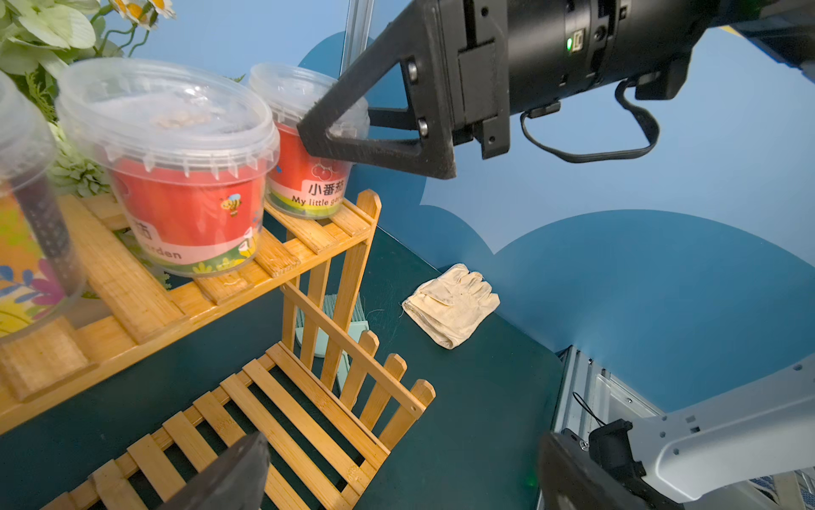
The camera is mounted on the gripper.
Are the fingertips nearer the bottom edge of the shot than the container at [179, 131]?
yes
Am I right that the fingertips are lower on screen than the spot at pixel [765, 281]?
yes
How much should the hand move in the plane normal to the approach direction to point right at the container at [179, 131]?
left: 3.2 inches; up: 3.4 inches
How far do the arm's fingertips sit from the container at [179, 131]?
approx. 5.1 inches
